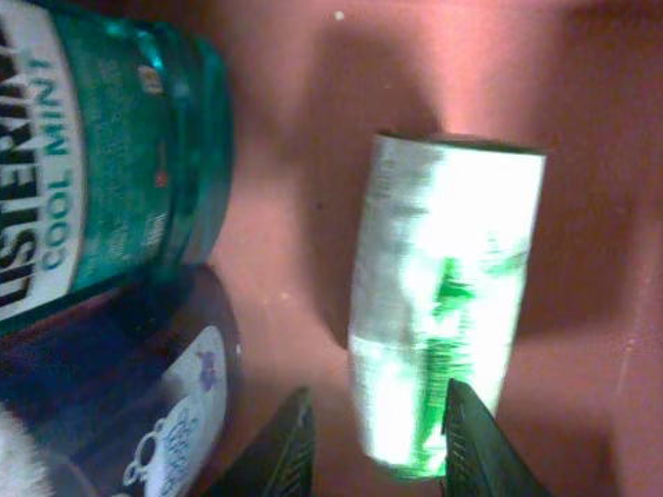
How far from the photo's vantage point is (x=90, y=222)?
102 mm

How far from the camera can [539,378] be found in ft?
0.52

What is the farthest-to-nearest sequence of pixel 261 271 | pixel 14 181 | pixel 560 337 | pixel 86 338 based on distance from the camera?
pixel 261 271
pixel 560 337
pixel 86 338
pixel 14 181

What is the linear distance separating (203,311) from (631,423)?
0.16m

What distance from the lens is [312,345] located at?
0.575 ft

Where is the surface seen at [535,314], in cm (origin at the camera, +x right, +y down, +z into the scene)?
(7.2, 2.3, 15.3)

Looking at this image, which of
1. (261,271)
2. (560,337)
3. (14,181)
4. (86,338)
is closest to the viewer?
(14,181)

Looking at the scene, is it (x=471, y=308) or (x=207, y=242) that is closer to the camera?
(x=471, y=308)

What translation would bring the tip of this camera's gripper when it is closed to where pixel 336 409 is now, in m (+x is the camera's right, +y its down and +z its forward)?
(-0.004, 0.030, 0.084)

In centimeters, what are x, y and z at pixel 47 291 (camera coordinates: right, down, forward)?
(-6.1, 0.9, 10.0)

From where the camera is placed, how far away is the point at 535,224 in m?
0.15

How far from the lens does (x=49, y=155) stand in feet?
0.29

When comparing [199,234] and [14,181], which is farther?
[199,234]

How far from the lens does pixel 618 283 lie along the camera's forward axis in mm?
144

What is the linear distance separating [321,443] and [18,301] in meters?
0.13

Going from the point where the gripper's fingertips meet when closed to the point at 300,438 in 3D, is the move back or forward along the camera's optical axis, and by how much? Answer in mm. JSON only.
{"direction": "back", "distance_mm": 18}

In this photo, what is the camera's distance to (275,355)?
0.18 meters

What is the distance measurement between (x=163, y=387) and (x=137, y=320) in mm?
21

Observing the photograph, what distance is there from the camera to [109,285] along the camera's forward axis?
122mm

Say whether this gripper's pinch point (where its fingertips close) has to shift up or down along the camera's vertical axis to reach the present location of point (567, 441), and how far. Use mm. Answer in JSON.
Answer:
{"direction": "down", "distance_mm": 37}

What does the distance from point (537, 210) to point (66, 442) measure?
0.477 feet

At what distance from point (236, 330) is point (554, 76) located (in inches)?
5.68

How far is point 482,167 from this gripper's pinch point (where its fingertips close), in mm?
59

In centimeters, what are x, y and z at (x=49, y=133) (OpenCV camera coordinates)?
(-5.3, -2.2, 8.8)

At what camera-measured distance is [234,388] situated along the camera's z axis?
0.18 meters

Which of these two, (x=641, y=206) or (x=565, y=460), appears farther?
(x=565, y=460)

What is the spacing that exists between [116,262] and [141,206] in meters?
0.02
